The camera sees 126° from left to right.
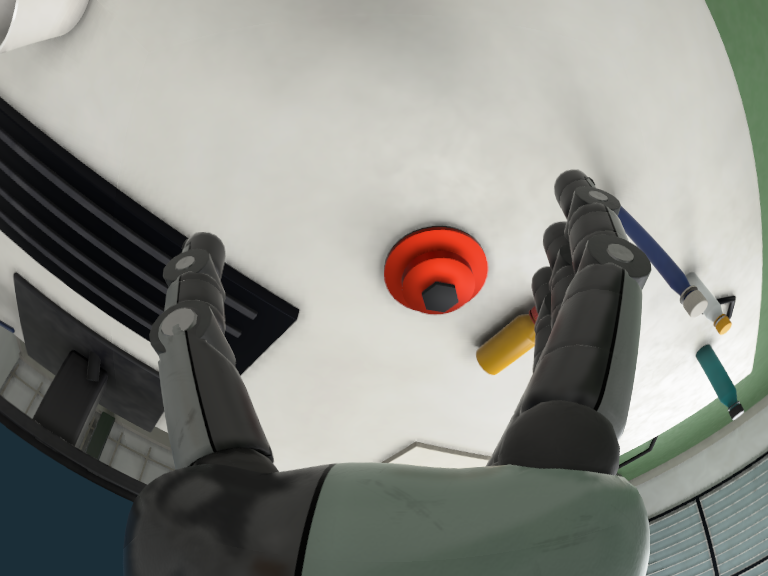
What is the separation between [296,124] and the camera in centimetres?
25.4

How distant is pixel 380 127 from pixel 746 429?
5.83 m

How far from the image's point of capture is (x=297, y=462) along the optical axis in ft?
2.29

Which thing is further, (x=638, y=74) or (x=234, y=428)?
(x=638, y=74)

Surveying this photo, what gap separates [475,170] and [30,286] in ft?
2.20

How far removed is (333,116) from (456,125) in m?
0.10

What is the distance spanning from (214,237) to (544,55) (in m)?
0.26

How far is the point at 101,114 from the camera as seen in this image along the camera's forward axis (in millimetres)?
227

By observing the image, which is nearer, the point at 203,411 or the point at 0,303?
the point at 203,411

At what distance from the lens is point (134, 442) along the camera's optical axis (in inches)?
84.35

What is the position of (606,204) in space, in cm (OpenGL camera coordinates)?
(6.8, 2.5, -8.9)

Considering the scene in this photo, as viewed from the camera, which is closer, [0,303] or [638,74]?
[638,74]

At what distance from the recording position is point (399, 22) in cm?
20.1

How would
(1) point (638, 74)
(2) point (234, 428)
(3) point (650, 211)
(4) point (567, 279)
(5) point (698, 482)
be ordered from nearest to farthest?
(2) point (234, 428) → (4) point (567, 279) → (1) point (638, 74) → (3) point (650, 211) → (5) point (698, 482)

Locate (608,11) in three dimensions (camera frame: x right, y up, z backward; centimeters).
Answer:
(17.9, 22.1, -17.4)

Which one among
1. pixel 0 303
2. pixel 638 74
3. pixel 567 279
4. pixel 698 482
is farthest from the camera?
pixel 698 482

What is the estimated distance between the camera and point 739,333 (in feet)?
1.41

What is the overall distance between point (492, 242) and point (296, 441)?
0.53m

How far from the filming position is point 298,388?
0.49 m

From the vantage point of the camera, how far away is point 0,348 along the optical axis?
51.35 inches

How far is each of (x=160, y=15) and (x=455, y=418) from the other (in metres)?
0.65

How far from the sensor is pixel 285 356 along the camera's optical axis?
1.454 ft

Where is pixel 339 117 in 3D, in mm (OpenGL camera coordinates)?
(-35, 134, -251)
